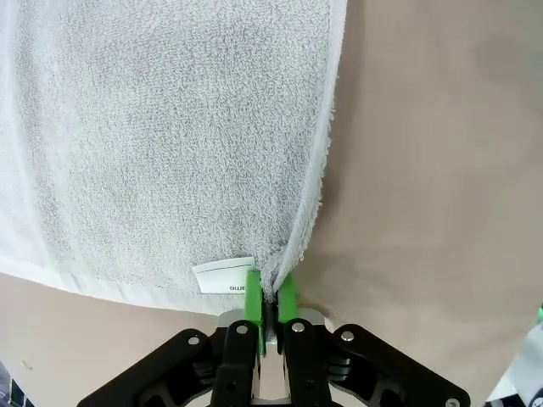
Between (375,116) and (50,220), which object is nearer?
(375,116)

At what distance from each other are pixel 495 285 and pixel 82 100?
248mm

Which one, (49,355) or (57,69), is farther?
(49,355)

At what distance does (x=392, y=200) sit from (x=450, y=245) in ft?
0.139

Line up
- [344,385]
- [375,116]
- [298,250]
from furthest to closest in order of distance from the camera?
[298,250], [375,116], [344,385]

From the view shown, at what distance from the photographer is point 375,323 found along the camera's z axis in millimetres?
160

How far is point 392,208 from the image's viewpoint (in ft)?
0.441

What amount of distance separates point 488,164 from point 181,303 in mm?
179

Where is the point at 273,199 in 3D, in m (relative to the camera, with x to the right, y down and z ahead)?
(0.001, -0.004, 0.138)

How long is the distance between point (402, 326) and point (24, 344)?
366mm

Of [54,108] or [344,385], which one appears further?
[54,108]

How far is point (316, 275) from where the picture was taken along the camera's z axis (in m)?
0.152

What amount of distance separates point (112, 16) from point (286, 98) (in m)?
0.092

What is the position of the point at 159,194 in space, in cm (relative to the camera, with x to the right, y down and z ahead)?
(-5.4, -0.7, 14.2)

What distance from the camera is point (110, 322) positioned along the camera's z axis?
0.188 meters

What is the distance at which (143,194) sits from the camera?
0.143m

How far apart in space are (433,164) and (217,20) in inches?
4.41

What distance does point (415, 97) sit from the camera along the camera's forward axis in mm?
115

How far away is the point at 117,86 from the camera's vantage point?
12.4 cm

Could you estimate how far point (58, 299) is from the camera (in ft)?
0.624

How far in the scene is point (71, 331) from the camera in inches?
7.99

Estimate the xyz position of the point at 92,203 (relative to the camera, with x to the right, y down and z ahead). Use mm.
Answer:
(-98, -3, 149)

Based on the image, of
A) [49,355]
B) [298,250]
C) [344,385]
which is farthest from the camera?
[49,355]
